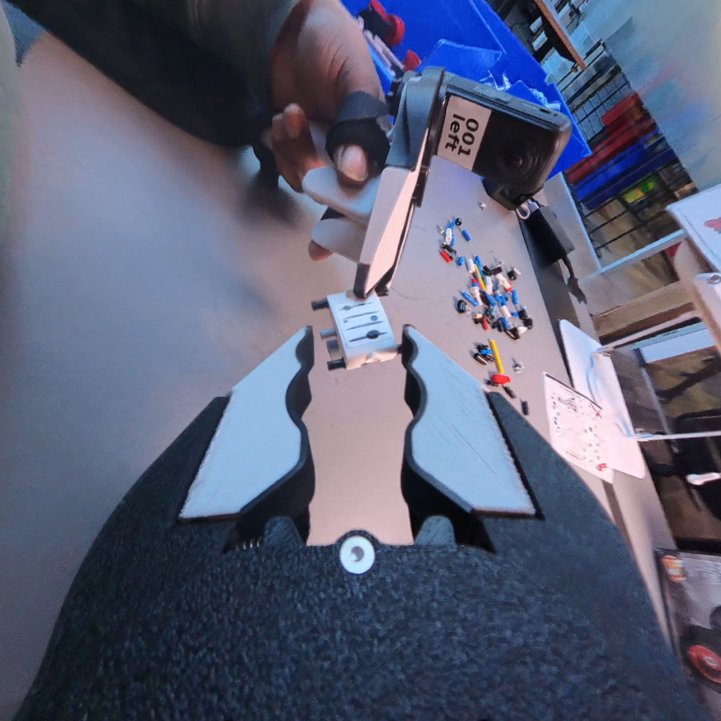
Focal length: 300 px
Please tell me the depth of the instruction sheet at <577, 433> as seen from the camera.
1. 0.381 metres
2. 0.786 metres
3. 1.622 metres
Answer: 1
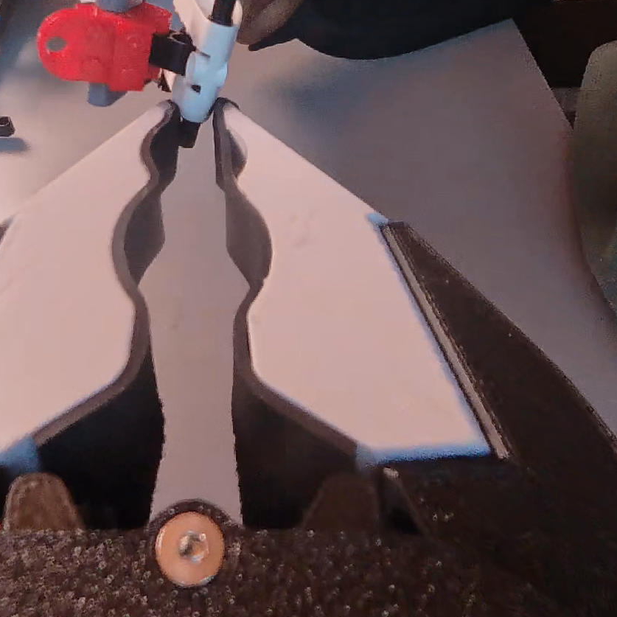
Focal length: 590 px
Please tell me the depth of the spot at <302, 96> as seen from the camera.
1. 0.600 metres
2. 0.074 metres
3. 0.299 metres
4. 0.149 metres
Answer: 3
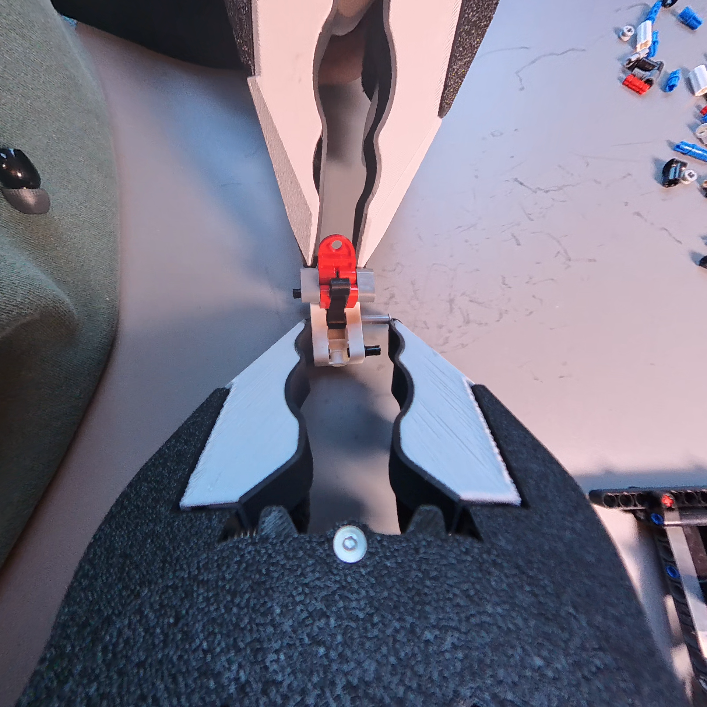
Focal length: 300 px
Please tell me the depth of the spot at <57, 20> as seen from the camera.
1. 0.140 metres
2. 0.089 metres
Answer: 1
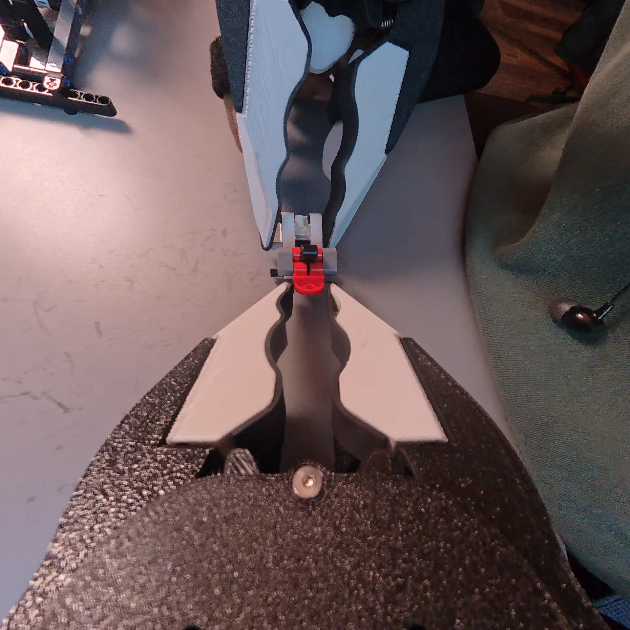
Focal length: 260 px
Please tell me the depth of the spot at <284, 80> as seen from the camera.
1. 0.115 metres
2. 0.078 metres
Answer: 1
